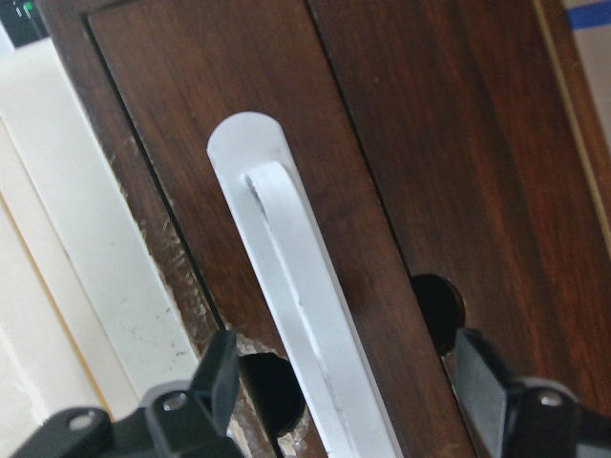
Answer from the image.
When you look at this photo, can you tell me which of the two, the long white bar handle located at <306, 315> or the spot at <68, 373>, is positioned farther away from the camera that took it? the spot at <68, 373>
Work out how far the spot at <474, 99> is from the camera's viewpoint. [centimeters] around 19.4 cm
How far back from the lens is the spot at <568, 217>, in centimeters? around 20.8 cm
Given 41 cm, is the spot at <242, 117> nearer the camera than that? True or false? true
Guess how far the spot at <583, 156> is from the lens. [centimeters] around 20.7 cm
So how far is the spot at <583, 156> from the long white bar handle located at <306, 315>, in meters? around 0.154 m
